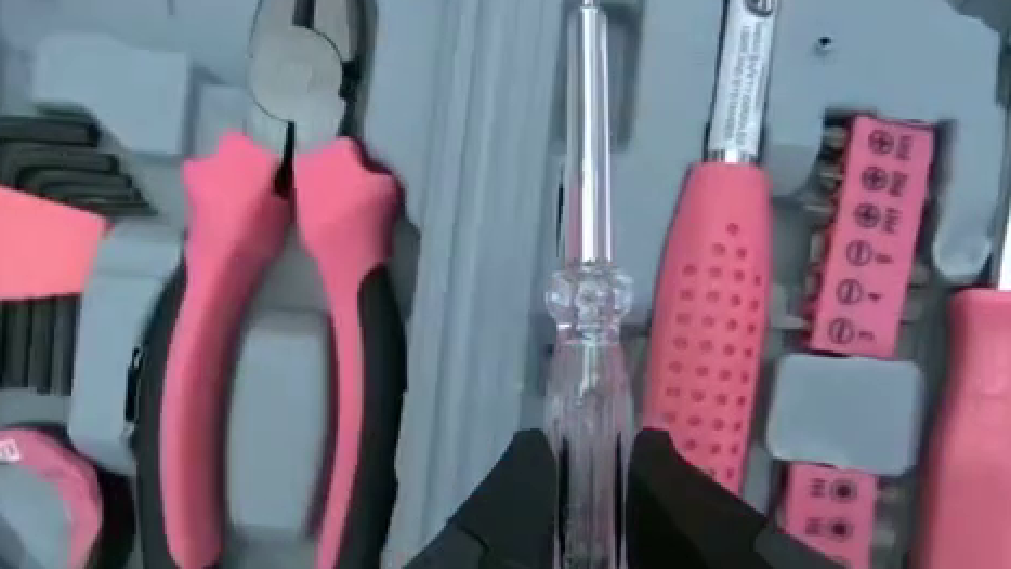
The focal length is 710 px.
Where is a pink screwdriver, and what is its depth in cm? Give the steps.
Location: (717, 260)
Opposite edges: (678, 208), (768, 220)
Apparent size = sqrt((768 - 678)^2 + (220 - 208)^2) = 91 px
Real size: about 1.8 cm
Distance = focal length * real size / apparent size = 710 * 1.8 / 91 = 14.0 cm
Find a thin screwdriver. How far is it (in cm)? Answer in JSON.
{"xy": [986, 479], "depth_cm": 13.5}
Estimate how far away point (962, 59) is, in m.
0.140
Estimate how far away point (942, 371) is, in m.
0.143
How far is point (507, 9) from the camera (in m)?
0.140
